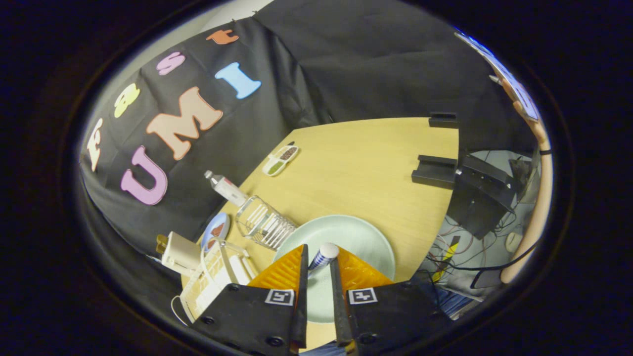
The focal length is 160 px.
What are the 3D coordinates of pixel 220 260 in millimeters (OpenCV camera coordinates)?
(-315, 275, 388)

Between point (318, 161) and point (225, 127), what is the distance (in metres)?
0.665

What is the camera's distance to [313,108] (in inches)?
40.85

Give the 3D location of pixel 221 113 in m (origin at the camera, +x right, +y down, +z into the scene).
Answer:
(-0.563, -0.466, 0.721)

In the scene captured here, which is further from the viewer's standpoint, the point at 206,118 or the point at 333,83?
the point at 333,83

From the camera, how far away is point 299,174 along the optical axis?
50.5 cm

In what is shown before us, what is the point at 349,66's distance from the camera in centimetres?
74.9

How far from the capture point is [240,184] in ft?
2.957

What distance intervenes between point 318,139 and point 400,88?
670 millimetres

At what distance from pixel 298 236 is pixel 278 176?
1.113 feet

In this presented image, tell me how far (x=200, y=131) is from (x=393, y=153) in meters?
0.925

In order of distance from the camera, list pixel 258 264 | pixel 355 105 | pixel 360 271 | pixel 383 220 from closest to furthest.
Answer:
pixel 360 271
pixel 383 220
pixel 258 264
pixel 355 105

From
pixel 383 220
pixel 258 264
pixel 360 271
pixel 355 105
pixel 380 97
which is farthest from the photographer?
pixel 355 105

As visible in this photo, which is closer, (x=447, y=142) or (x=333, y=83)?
(x=447, y=142)

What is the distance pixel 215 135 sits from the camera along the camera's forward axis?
735 millimetres

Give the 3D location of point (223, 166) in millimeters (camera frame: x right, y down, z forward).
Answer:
(-556, -118, 812)

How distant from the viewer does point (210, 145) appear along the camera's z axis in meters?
0.729

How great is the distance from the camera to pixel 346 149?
0.457m

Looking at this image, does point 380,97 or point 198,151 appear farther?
point 380,97

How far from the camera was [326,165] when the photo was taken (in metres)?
0.458

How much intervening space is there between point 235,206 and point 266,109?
2.286ft

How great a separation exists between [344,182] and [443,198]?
216mm

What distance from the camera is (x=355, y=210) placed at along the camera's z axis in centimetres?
29.2
